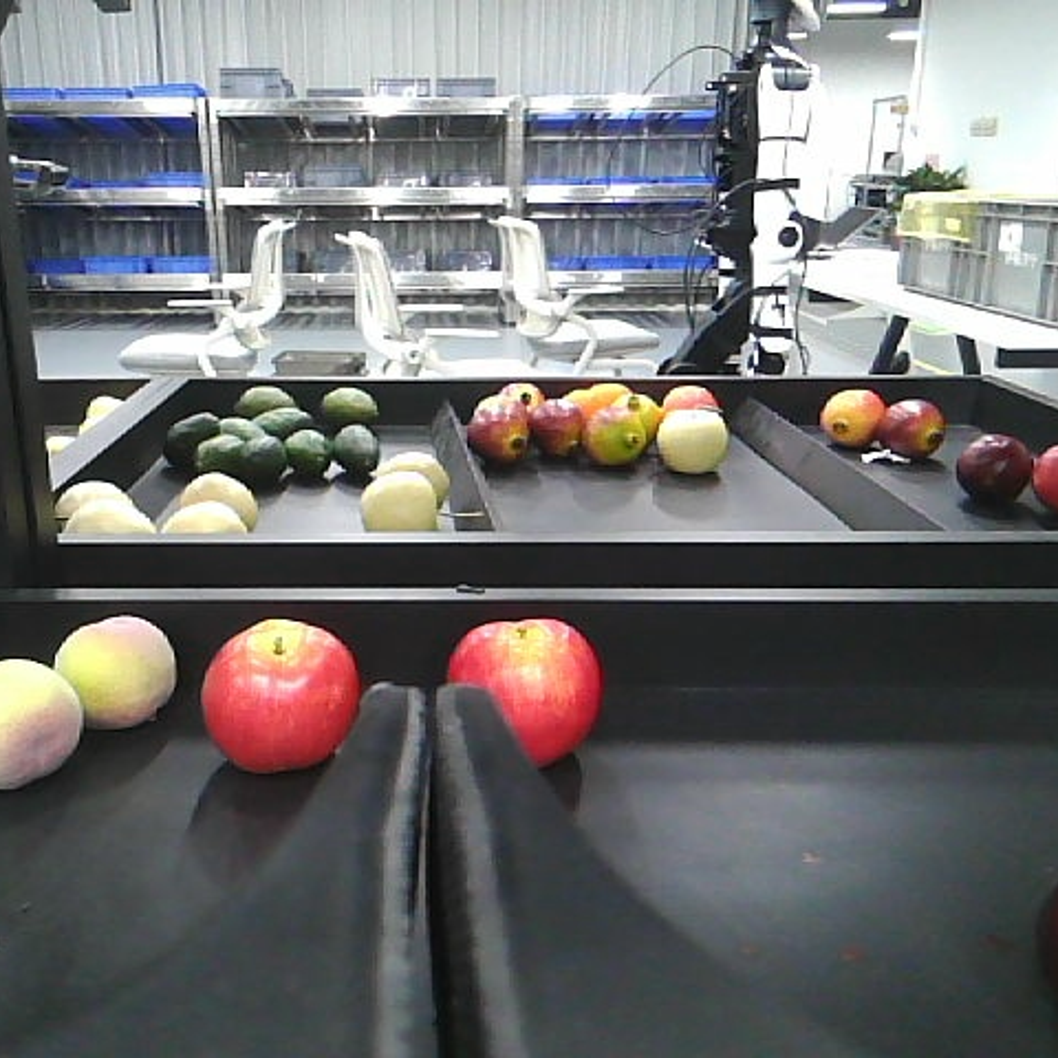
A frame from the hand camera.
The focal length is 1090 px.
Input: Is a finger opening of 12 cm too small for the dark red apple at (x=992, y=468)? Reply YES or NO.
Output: NO
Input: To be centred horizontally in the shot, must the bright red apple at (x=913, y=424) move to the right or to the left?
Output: left
